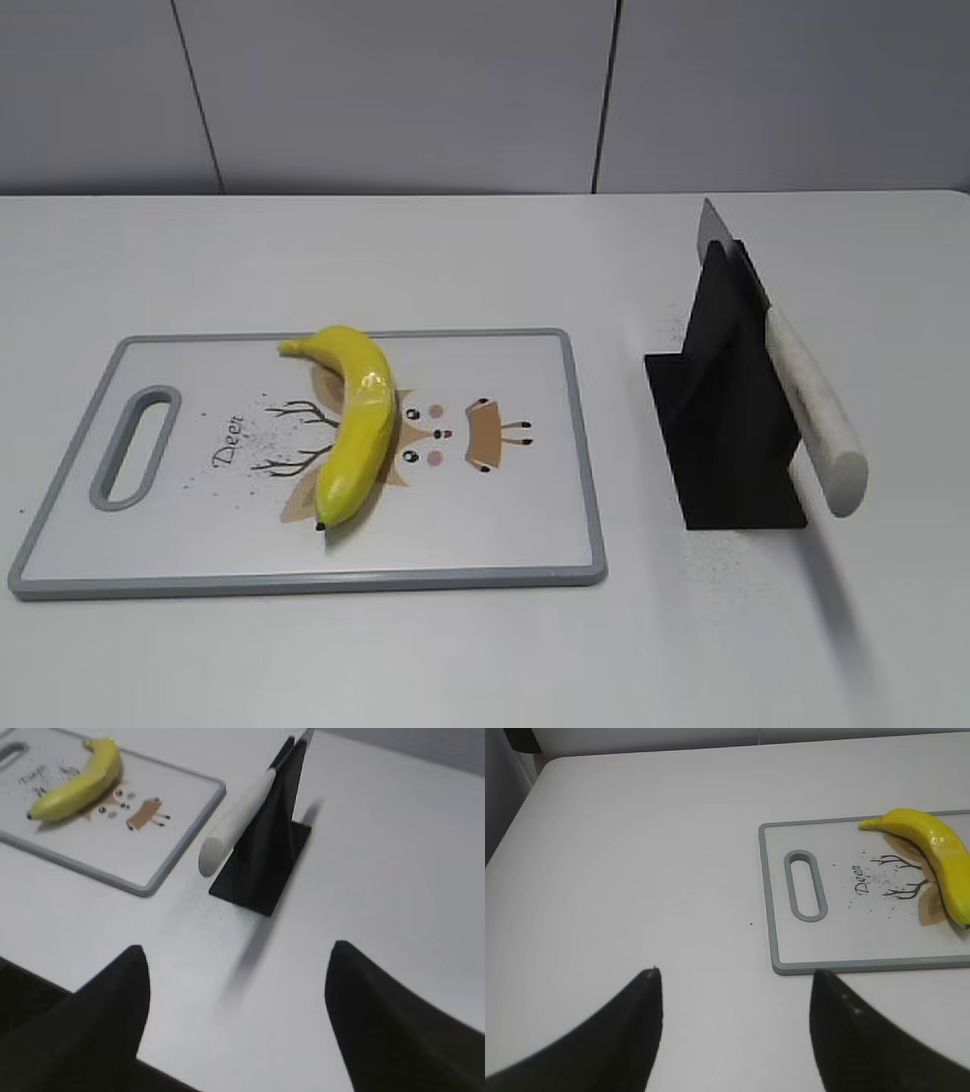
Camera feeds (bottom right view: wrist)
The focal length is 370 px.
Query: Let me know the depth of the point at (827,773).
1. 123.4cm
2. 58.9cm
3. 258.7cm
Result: 2.
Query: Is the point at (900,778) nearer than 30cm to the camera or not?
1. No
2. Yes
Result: 1.
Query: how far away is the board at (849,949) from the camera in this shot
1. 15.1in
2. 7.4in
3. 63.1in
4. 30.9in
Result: 1.
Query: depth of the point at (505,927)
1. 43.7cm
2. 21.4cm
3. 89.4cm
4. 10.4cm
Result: 1.
